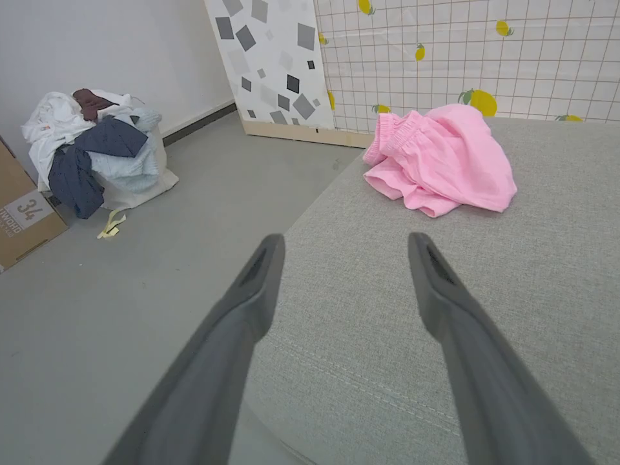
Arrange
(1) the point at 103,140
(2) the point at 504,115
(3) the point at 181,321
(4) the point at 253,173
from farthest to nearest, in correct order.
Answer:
(4) the point at 253,173, (1) the point at 103,140, (2) the point at 504,115, (3) the point at 181,321

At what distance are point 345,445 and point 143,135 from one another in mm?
1172

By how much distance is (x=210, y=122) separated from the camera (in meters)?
1.959

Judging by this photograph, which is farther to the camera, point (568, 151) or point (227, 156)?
point (227, 156)

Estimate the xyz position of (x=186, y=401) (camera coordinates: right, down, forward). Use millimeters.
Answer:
(-23, 31, 60)

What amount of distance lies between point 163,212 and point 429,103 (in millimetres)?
1047

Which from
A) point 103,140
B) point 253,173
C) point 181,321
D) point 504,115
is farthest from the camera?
point 253,173

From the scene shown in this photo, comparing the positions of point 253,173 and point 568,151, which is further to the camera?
point 253,173

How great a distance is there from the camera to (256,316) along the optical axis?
8.2 cm

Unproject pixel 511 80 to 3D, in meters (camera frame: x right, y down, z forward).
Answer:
(0.585, -0.443, 0.845)

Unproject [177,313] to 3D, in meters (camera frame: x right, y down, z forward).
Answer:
(-0.337, 0.206, 0.833)

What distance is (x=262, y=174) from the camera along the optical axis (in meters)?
1.306

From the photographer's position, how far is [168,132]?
5.699 ft

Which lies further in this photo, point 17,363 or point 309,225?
point 17,363

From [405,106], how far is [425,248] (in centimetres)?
111.0

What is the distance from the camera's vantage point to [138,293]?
0.921m

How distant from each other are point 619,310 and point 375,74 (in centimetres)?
104.0

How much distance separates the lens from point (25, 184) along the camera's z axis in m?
1.132

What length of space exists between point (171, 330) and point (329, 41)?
103.7 cm

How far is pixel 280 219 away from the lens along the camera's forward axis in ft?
3.419

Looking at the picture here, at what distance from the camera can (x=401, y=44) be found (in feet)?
3.114

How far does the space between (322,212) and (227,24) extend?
4.039ft

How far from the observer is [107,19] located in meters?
1.349
